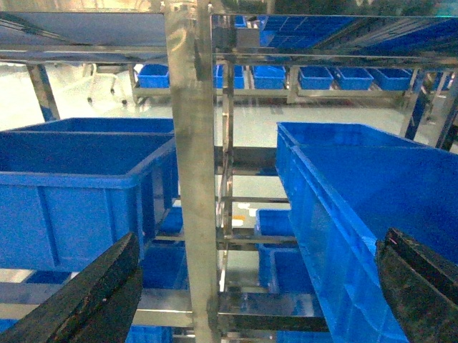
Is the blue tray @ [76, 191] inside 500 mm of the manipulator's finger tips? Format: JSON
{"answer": true}

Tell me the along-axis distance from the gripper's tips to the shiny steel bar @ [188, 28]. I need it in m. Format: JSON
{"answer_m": 0.184}

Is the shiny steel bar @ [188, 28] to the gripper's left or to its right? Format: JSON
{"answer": "left"}

